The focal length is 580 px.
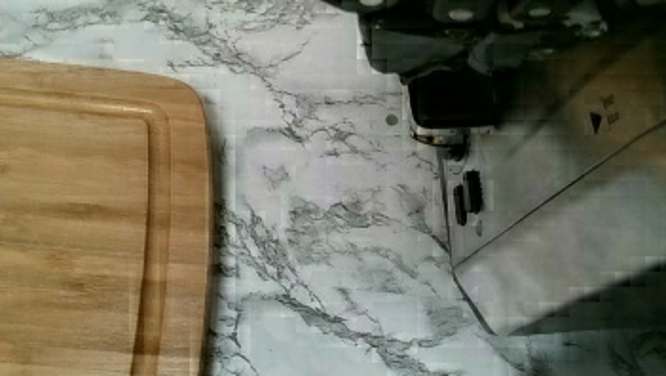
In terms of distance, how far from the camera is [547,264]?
0.173m

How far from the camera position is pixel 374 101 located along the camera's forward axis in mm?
294

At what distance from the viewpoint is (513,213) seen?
0.597ft

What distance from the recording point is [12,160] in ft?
0.820

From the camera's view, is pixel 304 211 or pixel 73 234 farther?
pixel 304 211

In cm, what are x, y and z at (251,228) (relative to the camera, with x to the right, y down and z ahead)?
(-3.7, 1.9, 26.7)

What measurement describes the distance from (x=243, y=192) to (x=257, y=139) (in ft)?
0.091

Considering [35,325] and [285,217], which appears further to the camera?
[285,217]

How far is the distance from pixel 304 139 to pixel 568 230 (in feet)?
0.501

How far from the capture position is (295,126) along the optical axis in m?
0.286

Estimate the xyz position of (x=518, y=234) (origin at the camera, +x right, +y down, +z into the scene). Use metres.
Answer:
(0.057, 0.014, 0.181)

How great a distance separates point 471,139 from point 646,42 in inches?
3.86

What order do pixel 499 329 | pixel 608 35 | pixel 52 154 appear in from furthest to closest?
pixel 52 154 → pixel 499 329 → pixel 608 35

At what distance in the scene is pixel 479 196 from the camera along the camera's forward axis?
209 mm

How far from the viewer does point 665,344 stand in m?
0.264

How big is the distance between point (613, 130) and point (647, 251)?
0.098 feet

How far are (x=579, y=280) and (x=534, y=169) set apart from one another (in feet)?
0.107

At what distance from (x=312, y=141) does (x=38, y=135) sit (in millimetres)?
121

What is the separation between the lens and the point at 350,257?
266 mm

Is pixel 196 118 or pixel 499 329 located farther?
pixel 196 118

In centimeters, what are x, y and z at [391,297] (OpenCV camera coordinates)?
(2.6, 4.9, 26.2)

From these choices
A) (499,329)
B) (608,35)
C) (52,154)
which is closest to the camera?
(608,35)

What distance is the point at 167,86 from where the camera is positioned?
26.8cm
